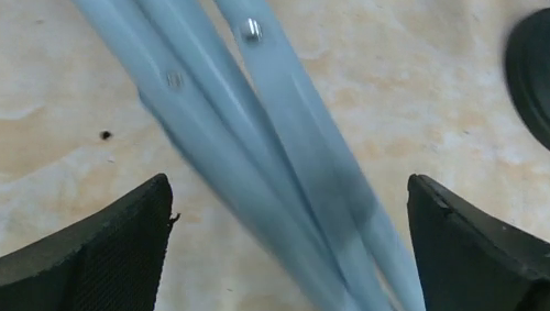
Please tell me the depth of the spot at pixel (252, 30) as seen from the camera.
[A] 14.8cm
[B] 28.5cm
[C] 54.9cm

A

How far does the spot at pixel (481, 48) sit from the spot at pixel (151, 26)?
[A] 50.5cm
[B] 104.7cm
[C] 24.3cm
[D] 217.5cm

C

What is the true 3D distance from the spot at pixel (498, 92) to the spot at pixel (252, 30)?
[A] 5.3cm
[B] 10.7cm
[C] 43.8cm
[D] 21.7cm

D

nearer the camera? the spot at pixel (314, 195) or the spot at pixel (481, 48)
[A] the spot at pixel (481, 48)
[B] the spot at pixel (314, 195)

B

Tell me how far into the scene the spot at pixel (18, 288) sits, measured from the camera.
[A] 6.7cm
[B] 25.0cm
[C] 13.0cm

A

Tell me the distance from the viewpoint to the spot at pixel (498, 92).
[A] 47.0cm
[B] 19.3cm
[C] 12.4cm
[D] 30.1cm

D

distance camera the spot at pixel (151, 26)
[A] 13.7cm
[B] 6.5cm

A

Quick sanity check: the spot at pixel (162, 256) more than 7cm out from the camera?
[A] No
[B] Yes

B

